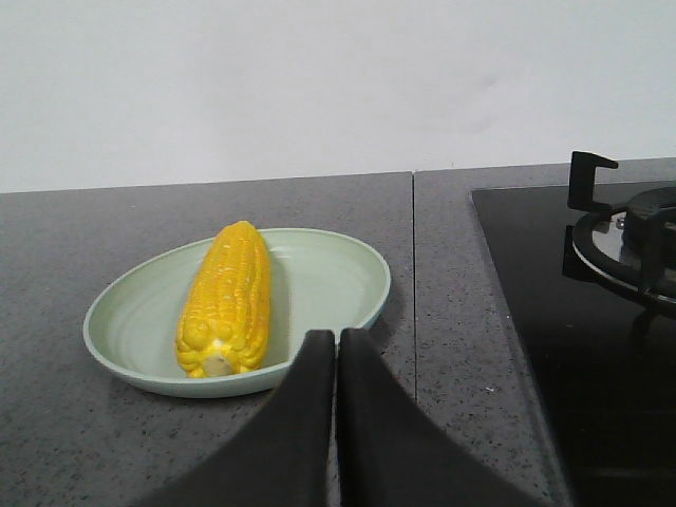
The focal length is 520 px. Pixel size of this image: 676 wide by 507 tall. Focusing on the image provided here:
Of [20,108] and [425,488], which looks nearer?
[425,488]

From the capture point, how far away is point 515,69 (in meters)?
0.586

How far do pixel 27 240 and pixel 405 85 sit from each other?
448 mm

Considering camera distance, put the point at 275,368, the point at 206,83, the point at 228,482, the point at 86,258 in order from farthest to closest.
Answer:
the point at 206,83 → the point at 86,258 → the point at 275,368 → the point at 228,482

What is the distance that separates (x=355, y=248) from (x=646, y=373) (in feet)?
0.674

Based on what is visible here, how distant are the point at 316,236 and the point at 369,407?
13.62 inches

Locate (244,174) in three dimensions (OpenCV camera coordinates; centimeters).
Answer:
(-12.9, -8.4, 68.4)

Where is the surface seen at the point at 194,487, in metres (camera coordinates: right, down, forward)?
(-0.017, 0.029, 0.060)

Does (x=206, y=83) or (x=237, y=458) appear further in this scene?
(x=206, y=83)

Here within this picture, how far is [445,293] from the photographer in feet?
1.205

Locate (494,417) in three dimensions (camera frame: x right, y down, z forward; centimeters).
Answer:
(7.3, 8.7, 25.3)

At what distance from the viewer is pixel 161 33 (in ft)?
2.007

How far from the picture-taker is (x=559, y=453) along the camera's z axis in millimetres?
224

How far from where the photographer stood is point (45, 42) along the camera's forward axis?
0.633 metres

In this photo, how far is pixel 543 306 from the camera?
333 millimetres

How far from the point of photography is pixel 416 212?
52.3 centimetres

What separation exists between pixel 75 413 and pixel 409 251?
10.53 inches

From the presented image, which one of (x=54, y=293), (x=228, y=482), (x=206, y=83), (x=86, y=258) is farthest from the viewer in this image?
(x=206, y=83)

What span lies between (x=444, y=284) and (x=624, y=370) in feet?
0.444

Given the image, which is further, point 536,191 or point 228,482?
point 536,191

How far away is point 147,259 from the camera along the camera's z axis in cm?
47.6

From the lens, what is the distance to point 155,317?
1.172 ft

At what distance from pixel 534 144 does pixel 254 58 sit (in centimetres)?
34.8
